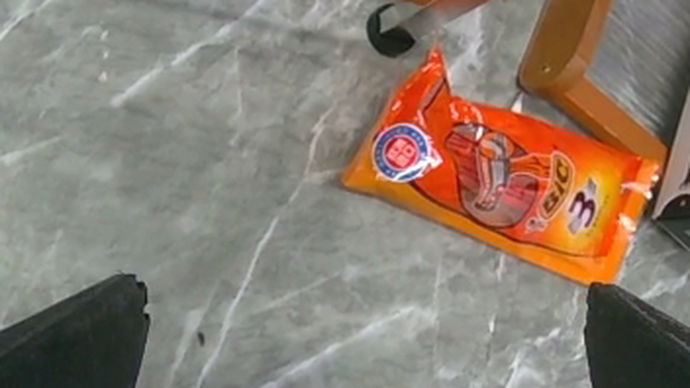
<question>What's the camera's distance to the orange pack? (in millimeters) Leave out the unit.</question>
<answer>360</answer>
<question>The gripper must shift which way to line up with the orange pack, left or right?</question>
<answer>right</answer>
